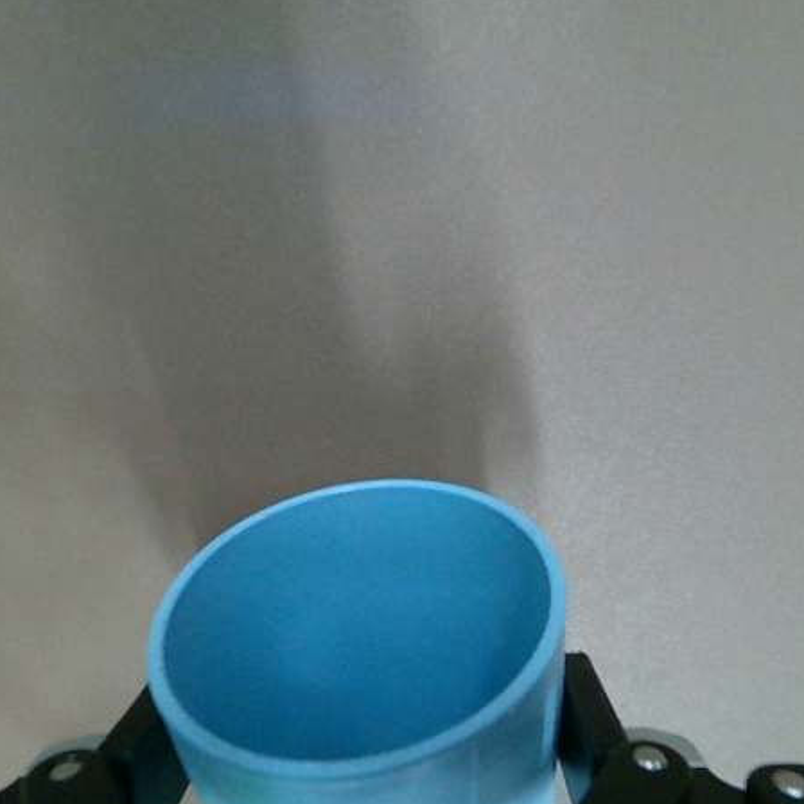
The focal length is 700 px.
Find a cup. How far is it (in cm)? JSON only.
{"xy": [356, 657], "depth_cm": 18.1}
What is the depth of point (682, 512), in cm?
20.1
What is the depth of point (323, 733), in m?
0.181
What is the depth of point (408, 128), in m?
0.179
